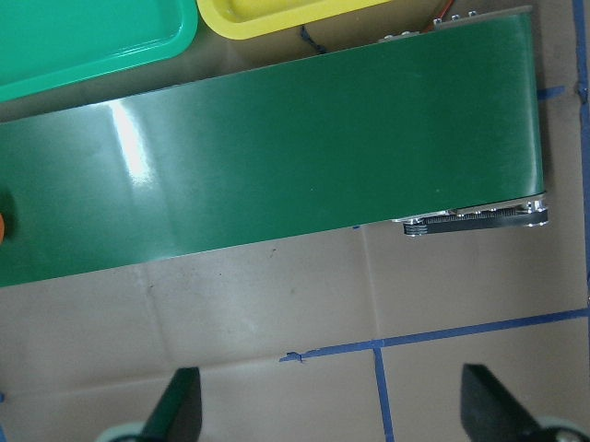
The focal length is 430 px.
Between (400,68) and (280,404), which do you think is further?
(280,404)

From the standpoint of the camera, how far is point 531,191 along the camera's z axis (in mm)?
367

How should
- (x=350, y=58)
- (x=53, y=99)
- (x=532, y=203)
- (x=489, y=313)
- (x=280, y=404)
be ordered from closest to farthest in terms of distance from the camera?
(x=350, y=58) → (x=532, y=203) → (x=53, y=99) → (x=489, y=313) → (x=280, y=404)

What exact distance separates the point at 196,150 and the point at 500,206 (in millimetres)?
270

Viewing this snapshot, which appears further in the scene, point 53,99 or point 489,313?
point 489,313

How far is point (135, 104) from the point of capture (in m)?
0.365

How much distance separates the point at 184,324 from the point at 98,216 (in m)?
0.167

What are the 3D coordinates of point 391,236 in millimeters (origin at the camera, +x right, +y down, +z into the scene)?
(97, 19, 455)

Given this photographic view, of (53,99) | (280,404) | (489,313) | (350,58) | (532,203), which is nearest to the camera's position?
(350,58)

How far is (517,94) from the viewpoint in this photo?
1.146 feet

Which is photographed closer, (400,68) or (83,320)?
(400,68)

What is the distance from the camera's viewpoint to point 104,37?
41.9 centimetres

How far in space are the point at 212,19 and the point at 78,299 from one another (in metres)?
0.339

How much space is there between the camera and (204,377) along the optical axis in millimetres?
504

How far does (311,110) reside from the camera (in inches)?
14.20

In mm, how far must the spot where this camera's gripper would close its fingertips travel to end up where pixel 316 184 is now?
232

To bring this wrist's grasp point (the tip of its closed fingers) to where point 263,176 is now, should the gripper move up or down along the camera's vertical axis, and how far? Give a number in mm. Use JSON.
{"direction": "up", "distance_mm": 97}

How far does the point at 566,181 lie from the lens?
43.5 centimetres

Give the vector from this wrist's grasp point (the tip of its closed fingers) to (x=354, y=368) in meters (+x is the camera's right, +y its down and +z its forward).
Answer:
(0.051, 0.115, 0.333)

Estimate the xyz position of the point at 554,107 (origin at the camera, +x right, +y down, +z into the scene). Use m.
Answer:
(0.251, -0.110, 0.419)

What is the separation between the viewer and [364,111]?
35.9 centimetres

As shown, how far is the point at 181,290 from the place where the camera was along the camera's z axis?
0.479 meters

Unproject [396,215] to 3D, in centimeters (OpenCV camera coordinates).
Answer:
(8.5, -0.2, 37.7)

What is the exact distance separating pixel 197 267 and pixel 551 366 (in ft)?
1.363

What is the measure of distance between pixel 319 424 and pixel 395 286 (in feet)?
0.647

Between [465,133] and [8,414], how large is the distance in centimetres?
61.8

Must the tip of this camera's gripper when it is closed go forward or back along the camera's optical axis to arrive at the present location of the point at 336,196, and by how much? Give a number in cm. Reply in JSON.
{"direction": "forward", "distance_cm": 21.6}
